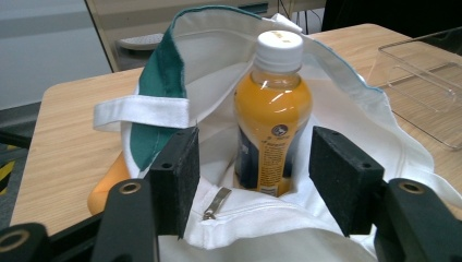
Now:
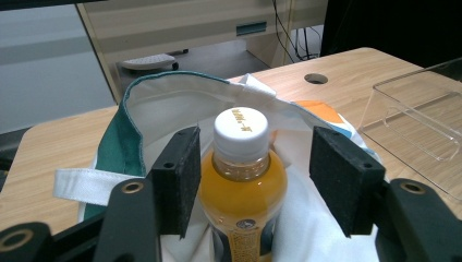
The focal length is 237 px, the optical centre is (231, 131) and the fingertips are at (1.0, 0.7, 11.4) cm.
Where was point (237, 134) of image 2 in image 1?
[279, 45]
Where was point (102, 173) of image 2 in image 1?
[147, 97]
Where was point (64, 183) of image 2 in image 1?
[109, 112]
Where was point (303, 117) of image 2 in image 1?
[320, 62]
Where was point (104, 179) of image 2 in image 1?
[148, 103]
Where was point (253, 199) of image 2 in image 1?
[287, 105]
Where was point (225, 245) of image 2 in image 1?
[254, 161]
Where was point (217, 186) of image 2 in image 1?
[256, 95]
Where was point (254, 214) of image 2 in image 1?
[287, 121]
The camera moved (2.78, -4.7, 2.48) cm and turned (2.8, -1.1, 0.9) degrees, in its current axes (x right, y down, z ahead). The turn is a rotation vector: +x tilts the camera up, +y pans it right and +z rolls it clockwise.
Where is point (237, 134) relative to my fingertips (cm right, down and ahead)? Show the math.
Same point in image 1: (279, 45)
Lens distortion: small
Corrected for the turn = (279, 45) rotated by (-2.8, 1.1, -0.9) degrees = (282, 57)
Shift in y = 57 - 134 = -77 px
Pixels from centre = 57 - 131 = -74 px
Depth = (focal length * move down - pixels from centre * move ahead) / shift = (237 * (-4.7) - (-74) * 2.48) / (-77) = (-1113.9 - (-183.52)) / (-77) = -930.38 / (-77) = 12.1 cm
Right of the camera = (x - centre x) * depth / focal length = (237 - 231) * 12.1 / 237 = 0.3 cm
Down from the camera = (y - centre y) * depth / focal length = (134 - 131) * 12.1 / 237 = 0.2 cm
From the fingertips = (right, down, depth) - fingertips = (0.3, 0.2, 12.1) - (1.0, 0.7, 11.4) = (-0.7, -0.5, 0.7) cm
Between the fingers? maybe
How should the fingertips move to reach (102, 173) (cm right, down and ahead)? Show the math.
Same point in image 1: (147, 97)
Lens distortion: small
Corrected for the turn = (147, 97) rotated by (-2.8, 1.1, -0.9) degrees = (152, 110)
Shift in y = 110 - 173 = -63 px
Pixels from centre = 110 - 131 = -21 px
Depth = (focal length * move down - pixels from centre * move ahead) / shift = (237 * (-4.7) - (-21) * 2.48) / (-63) = (-1113.9 - (-52.08)) / (-63) = -1061.82 / (-63) = 16.9 cm
Right of the camera = (x - centre x) * depth / focal length = (102 - 231) * 16.9 / 237 = -9.2 cm
Down from the camera = (y - centre y) * depth / focal length = (173 - 131) * 16.9 / 237 = 3.0 cm
From the fingertips = (right, down, depth) - fingertips = (-9.2, 3.0, 16.9) - (1.0, 0.7, 11.4) = (-10.2, 2.3, 5.5) cm
Between the fingers? no
